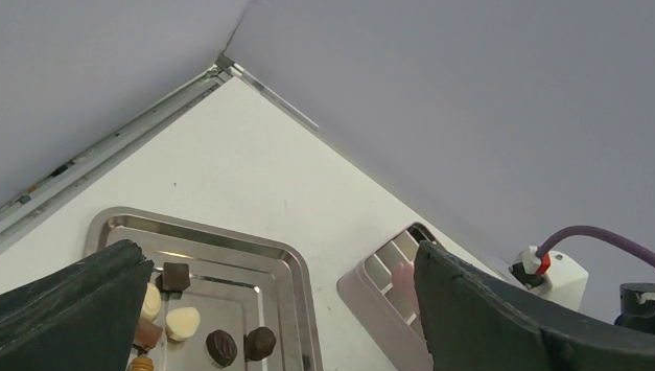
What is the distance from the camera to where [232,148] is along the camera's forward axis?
25.60 inches

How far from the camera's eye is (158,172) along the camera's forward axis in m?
0.545

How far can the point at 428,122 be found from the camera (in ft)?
2.497

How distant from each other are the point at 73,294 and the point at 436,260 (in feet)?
0.304

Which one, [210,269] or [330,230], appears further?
[330,230]

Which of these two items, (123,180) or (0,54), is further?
(123,180)

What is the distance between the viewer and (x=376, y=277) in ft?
1.889

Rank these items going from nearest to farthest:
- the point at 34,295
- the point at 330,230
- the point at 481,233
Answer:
1. the point at 34,295
2. the point at 330,230
3. the point at 481,233

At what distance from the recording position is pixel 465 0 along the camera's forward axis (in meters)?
0.651

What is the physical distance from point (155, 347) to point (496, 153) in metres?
0.589

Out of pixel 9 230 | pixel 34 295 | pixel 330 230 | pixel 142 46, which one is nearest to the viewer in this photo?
pixel 34 295

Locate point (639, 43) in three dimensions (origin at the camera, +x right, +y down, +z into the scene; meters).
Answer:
(0.401, -0.183, 0.617)

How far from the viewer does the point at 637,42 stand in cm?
61.6

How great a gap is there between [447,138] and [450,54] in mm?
138

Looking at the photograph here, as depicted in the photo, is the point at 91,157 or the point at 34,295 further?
the point at 91,157

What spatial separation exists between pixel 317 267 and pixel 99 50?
359 millimetres

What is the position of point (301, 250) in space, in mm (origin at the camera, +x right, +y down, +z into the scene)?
(-36, 86, 597)

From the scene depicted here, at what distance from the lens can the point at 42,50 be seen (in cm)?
35.1

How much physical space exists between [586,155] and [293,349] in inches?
20.88

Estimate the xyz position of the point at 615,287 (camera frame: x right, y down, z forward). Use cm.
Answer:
(49.9, 17.9, 81.7)

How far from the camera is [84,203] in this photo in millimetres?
464

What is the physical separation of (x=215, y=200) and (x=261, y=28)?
346 mm

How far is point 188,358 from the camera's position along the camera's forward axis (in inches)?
16.55
